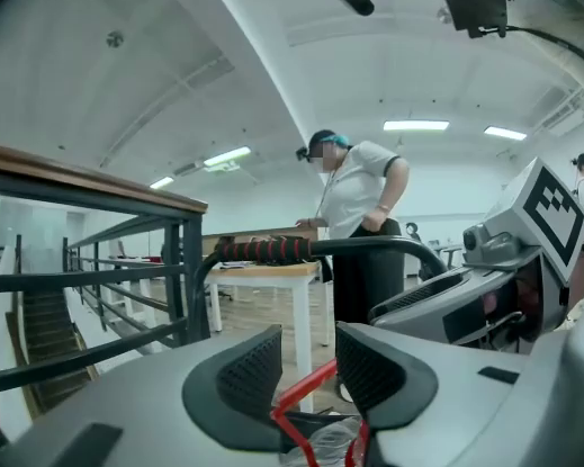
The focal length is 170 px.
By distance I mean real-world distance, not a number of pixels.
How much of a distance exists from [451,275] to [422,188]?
183.16 inches

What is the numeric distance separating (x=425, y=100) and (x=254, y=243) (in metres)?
4.177

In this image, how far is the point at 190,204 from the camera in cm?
54.3

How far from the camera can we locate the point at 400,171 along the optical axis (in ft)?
1.992

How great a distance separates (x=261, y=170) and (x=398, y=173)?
4668 millimetres

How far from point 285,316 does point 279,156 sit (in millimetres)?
3954

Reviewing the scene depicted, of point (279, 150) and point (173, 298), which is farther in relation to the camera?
point (279, 150)

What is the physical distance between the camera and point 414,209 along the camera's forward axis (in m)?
3.524

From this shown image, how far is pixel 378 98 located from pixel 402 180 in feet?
10.635

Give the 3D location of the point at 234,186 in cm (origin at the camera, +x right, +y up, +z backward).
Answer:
(-178.3, 146.7, -510.3)

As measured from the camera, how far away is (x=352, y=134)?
3453 mm

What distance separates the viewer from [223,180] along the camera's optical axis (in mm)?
5225

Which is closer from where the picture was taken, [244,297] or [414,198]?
[244,297]

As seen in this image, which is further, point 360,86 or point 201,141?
point 201,141

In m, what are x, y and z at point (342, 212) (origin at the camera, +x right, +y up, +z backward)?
(0.233, 0.100, -0.762)

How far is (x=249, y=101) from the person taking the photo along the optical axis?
101.70 inches

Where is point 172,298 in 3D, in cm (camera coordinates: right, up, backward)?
(-47.7, -25.3, -58.1)

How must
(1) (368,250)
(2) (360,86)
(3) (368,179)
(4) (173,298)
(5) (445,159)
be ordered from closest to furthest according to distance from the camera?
(1) (368,250) < (4) (173,298) < (3) (368,179) < (2) (360,86) < (5) (445,159)

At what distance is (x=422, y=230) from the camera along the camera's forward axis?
3.467 m

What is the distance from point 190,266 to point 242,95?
123.68 inches

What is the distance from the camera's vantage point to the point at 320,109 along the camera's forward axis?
9.890ft

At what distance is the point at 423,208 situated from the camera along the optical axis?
11.295 feet

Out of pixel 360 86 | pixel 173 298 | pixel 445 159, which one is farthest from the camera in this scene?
pixel 445 159
